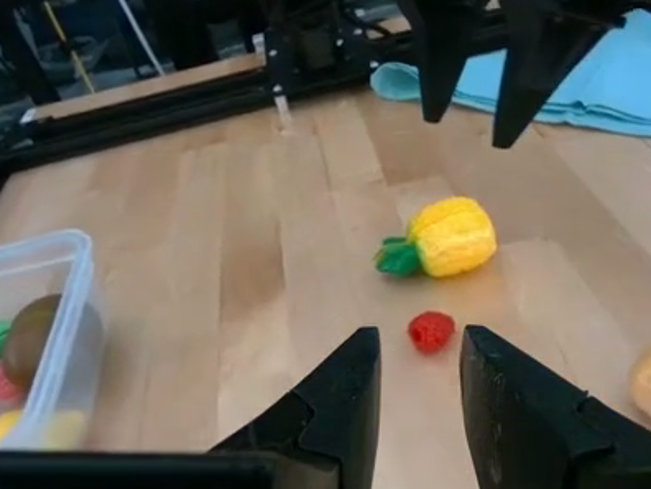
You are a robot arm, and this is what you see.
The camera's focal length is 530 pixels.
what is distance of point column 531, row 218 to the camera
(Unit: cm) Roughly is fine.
I'd say 37 cm.
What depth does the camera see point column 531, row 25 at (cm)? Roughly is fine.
Roughly 24 cm.
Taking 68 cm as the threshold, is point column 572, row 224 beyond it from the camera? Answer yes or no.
No.
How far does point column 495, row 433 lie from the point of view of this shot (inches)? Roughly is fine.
3 in from the camera.
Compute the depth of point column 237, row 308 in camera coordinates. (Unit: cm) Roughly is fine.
I'd estimate 37 cm.
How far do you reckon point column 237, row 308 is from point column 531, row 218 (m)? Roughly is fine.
About 0.22 m.
